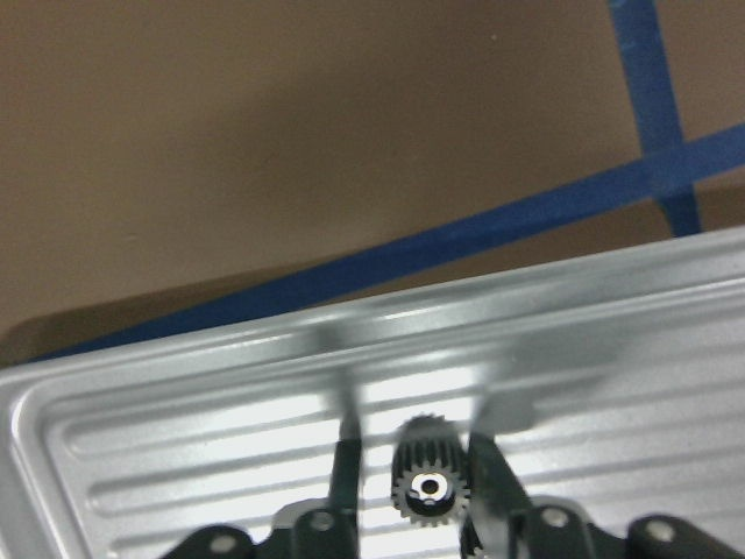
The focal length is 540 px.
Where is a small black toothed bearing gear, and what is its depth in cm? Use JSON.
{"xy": [431, 492], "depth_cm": 14.8}
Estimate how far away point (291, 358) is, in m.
0.15
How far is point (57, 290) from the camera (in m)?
0.15
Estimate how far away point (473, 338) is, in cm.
14.7
